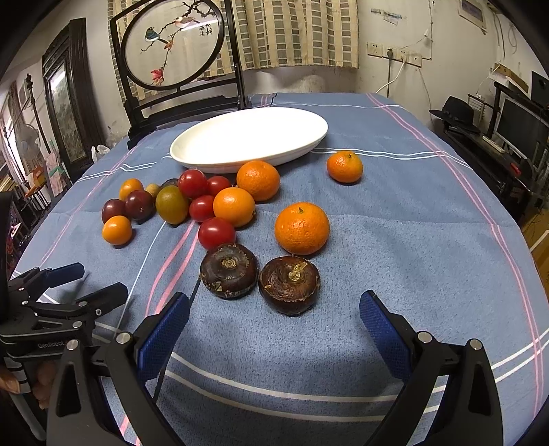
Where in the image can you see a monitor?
(521, 127)

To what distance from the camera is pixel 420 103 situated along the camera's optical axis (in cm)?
85.2

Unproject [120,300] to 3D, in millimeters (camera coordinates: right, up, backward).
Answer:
(-124, -53, -129)

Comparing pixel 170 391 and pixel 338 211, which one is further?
pixel 338 211

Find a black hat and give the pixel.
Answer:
[455,113]

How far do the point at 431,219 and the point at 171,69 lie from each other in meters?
1.28

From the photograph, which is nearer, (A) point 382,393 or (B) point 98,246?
(A) point 382,393

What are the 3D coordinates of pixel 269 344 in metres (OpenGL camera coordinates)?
(-0.004, -0.072, -0.124)

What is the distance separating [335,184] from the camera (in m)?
0.23

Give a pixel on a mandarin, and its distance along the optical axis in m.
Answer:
[301,228], 0.154 m

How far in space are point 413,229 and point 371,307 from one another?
0.381ft

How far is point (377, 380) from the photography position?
96 mm

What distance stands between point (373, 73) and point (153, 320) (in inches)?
51.78

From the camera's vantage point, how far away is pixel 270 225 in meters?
0.20

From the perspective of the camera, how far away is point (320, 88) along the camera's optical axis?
37.54 inches

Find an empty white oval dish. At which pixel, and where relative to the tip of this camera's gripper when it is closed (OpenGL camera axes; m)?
(247, 137), offset (-0.052, 0.209, -0.220)

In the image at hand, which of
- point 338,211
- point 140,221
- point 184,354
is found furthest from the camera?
point 140,221

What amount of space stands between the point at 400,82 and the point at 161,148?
4.050 feet

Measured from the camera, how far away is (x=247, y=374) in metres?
0.11

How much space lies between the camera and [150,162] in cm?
35.2

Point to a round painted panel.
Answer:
[171,44]

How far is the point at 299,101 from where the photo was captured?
532mm
